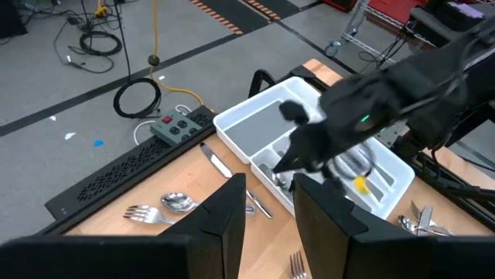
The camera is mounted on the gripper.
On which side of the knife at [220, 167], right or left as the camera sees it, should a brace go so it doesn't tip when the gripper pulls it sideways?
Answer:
Right
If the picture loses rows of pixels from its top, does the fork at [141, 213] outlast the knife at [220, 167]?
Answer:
Yes
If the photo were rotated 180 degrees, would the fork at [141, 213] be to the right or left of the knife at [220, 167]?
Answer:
Right
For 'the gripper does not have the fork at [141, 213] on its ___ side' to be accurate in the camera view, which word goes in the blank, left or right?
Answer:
Right
